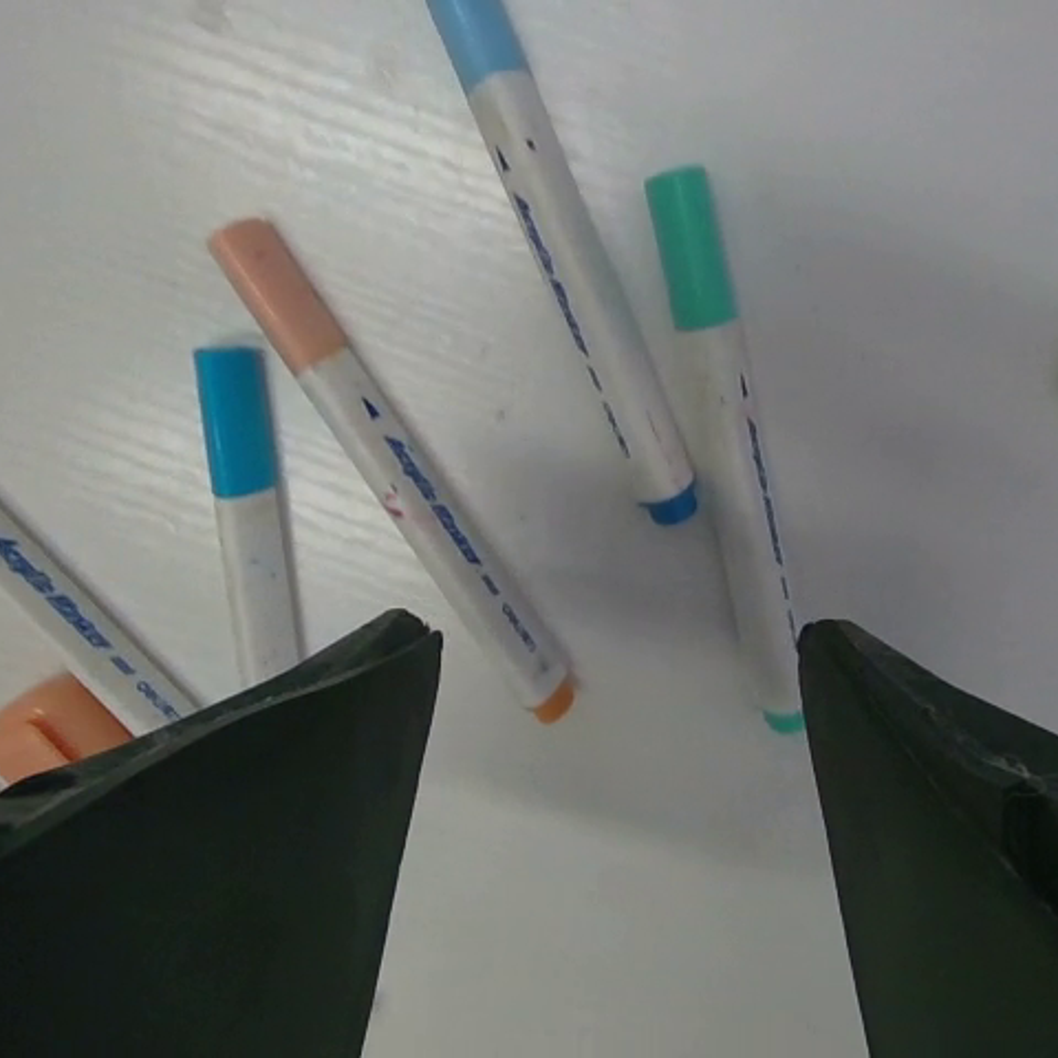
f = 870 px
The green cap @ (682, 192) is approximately 12mm in width.
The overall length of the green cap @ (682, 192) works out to 30mm.
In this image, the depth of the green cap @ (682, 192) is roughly 167mm.
